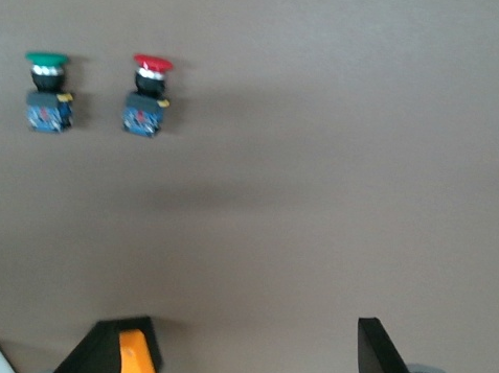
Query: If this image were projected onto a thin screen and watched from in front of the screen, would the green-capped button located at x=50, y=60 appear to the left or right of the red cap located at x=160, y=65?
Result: Left
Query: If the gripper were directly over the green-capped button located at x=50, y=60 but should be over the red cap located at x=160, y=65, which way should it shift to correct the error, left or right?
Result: Right
